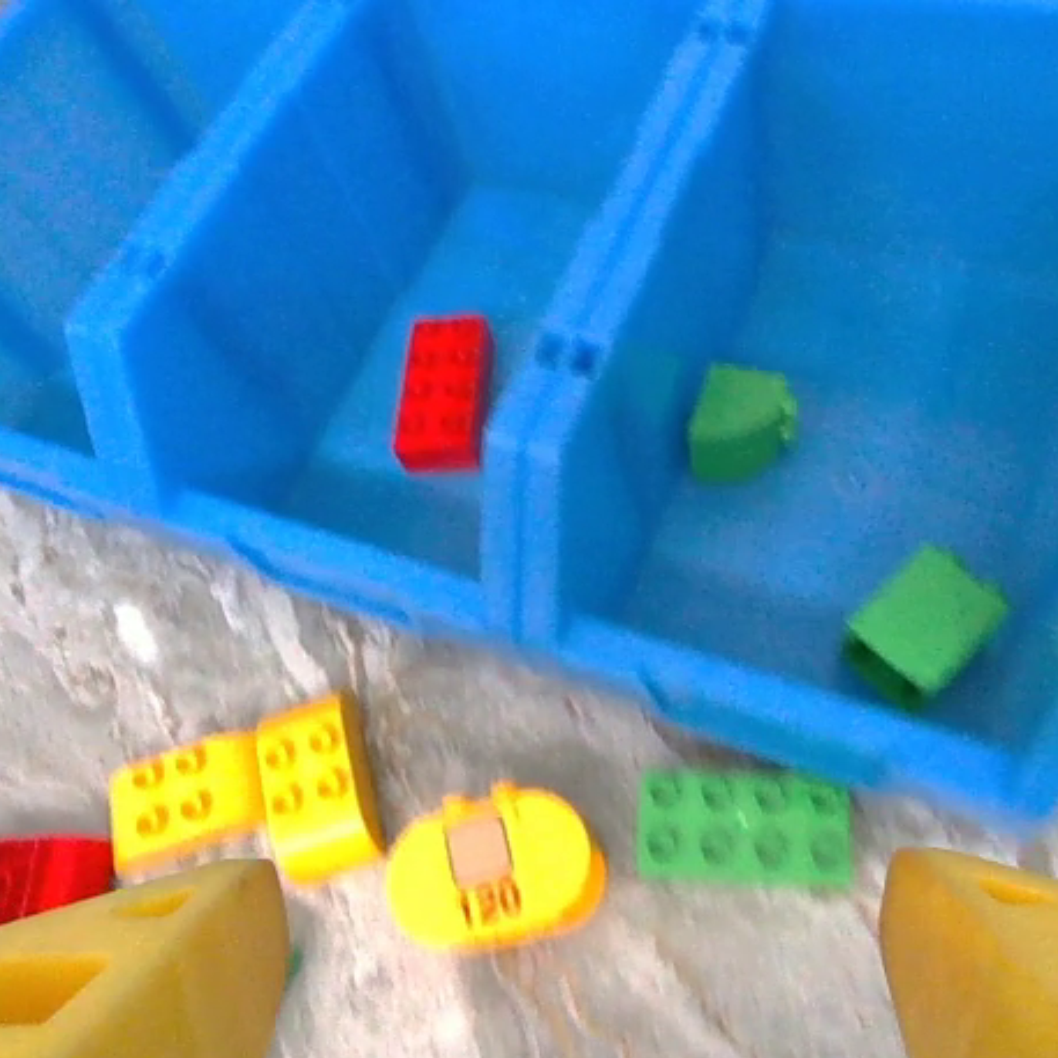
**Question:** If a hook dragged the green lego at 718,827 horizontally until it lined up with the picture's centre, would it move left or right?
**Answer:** left

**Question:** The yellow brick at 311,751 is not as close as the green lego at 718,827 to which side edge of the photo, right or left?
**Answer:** right

